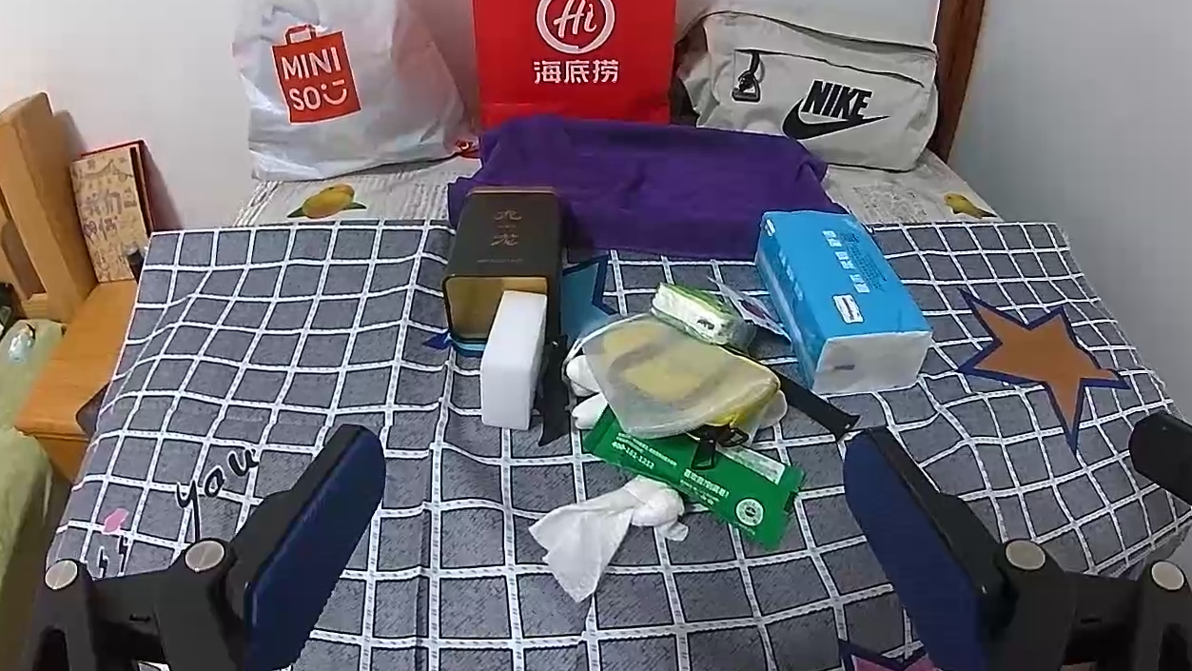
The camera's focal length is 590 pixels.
1. Toward the white sponge block located at (x=516, y=344): does the purple towel located at (x=653, y=188) go closer to the camera or farther from the camera?
Closer
2. Given the green packet, is the white sponge block located at (x=516, y=344) left or right of it in the image?
Left
3. Which direction, right or left, would a robot push the grey Nike pouch to get it to the white sponge block located at (x=516, y=344)?
Left
